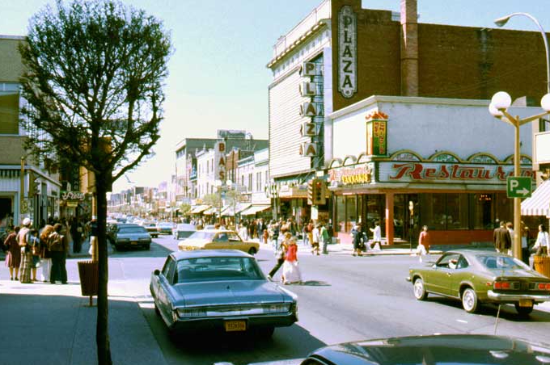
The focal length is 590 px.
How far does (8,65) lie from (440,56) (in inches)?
1233

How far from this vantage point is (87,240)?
45421 millimetres

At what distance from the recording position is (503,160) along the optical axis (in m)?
39.1

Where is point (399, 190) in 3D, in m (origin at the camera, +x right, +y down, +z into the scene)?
(7.80, 0.53, 37.04)

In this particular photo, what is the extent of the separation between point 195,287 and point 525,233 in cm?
1685

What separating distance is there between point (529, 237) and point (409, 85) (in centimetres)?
1433

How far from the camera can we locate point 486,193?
129ft

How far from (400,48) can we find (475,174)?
12993mm

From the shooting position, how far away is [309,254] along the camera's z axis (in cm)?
3240

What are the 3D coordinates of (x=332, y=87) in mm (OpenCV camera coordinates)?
(4276, -7030, 43882)

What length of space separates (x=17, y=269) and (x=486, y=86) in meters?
40.2

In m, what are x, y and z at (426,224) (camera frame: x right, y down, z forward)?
(9.70, 2.72, 37.92)

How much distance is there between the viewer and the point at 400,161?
3644 cm

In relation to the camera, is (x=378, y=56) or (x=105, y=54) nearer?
(x=105, y=54)

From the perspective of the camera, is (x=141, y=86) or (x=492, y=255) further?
(x=492, y=255)

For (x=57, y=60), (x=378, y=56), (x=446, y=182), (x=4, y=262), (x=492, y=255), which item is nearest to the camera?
(x=57, y=60)

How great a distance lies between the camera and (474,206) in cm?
3892

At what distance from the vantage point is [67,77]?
7240 millimetres

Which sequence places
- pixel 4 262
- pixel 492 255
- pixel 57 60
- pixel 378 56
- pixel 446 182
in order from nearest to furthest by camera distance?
pixel 57 60
pixel 492 255
pixel 4 262
pixel 446 182
pixel 378 56

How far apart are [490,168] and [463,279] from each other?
26728mm

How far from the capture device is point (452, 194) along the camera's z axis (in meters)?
38.5

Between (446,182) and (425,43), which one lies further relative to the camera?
(425,43)

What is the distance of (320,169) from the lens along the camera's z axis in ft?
146
